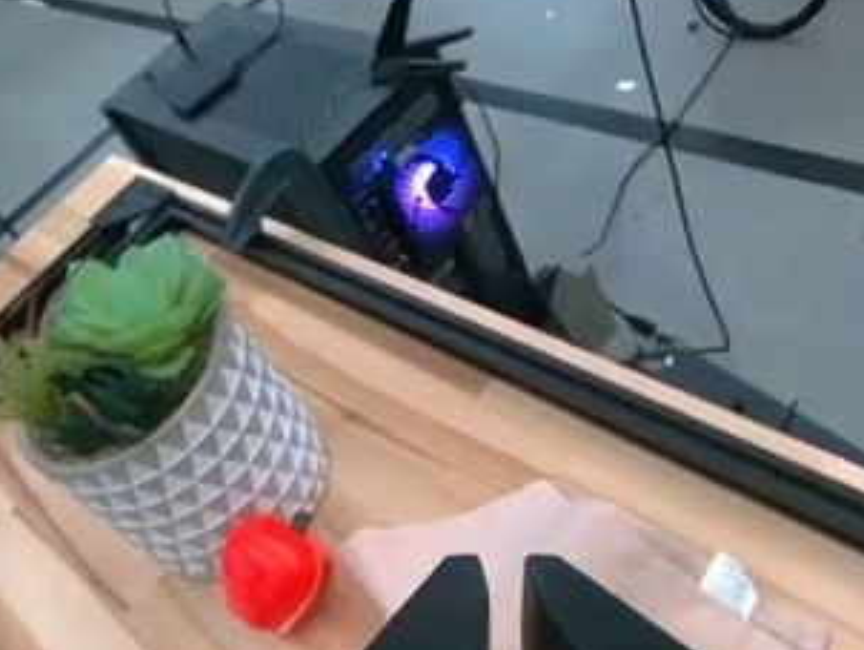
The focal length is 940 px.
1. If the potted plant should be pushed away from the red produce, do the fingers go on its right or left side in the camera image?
Right
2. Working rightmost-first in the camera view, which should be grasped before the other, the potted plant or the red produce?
The red produce
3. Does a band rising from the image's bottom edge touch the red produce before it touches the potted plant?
Yes
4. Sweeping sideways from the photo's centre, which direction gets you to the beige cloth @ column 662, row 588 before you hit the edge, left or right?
Right
